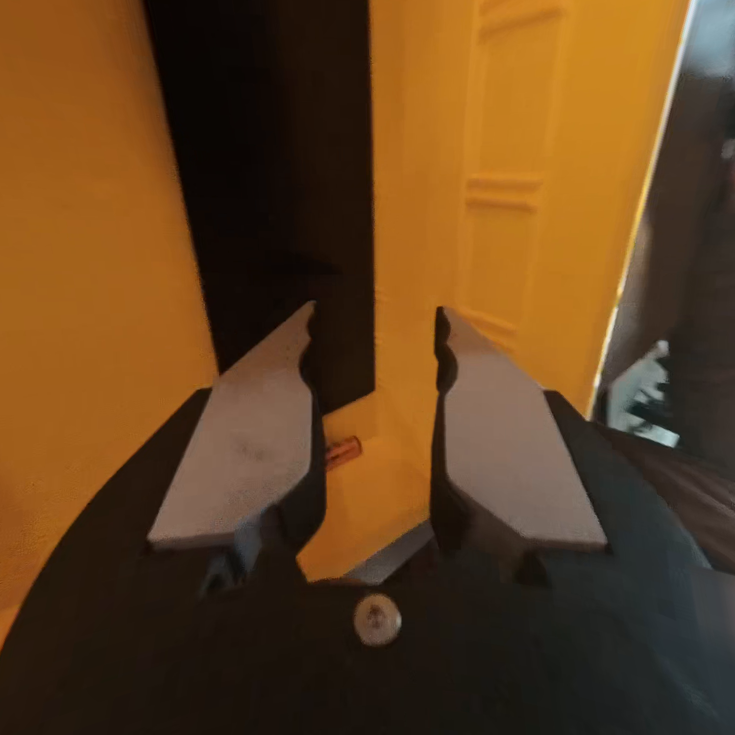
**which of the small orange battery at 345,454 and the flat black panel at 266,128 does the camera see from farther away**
The small orange battery.

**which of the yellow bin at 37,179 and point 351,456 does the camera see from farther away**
Point 351,456.

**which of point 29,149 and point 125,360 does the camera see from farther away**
Point 125,360.

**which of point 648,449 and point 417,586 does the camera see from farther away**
Point 648,449.

